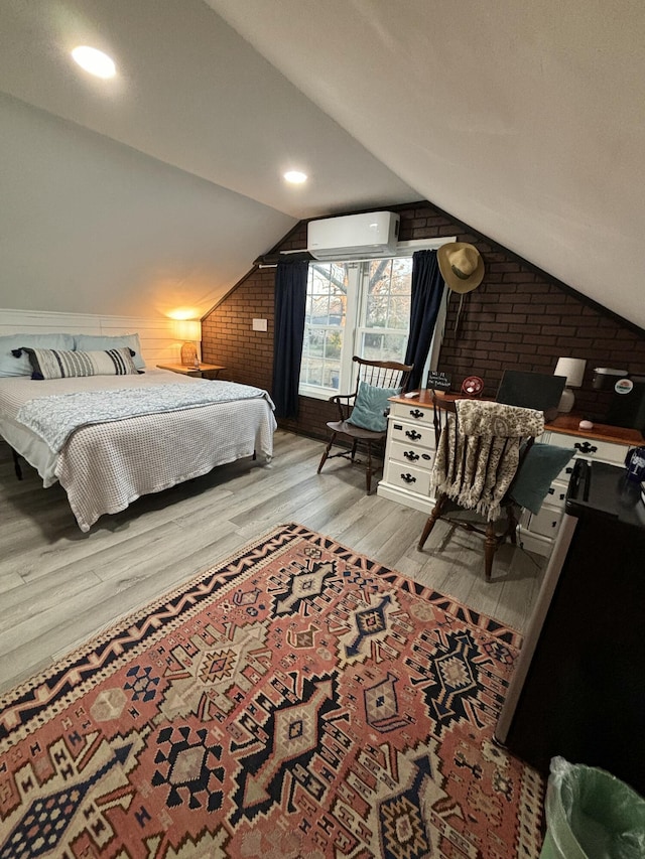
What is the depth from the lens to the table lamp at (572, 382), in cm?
231.4
